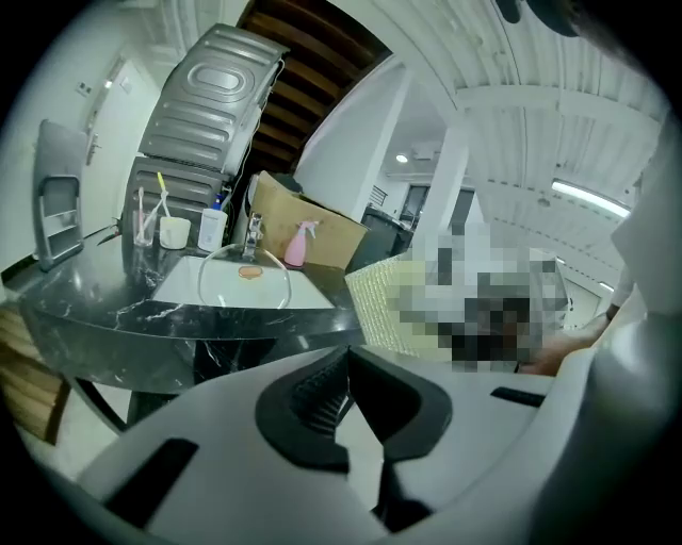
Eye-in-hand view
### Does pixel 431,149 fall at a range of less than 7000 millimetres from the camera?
yes

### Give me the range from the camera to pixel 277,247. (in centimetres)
68.7 centimetres

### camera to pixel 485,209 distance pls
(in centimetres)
290.3 centimetres

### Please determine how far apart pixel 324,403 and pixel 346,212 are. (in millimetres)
1176 millimetres

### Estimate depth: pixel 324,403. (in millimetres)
76 millimetres

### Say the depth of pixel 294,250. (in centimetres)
67.5 centimetres

